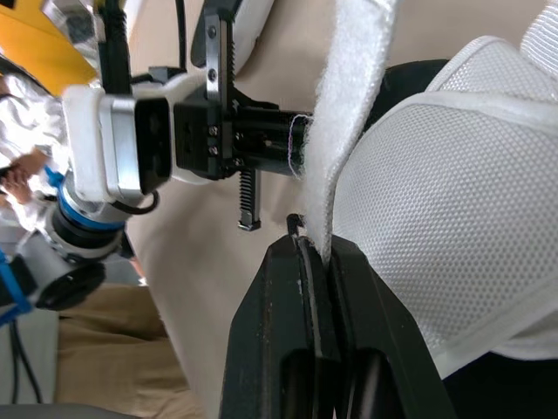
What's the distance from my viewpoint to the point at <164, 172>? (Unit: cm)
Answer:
17 cm
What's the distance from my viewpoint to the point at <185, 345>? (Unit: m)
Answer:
0.30 m
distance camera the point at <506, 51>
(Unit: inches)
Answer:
5 in
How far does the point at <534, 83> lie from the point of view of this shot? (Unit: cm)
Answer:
11 cm
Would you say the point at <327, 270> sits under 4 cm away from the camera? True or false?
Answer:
False
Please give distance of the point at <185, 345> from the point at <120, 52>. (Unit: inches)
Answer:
9 in
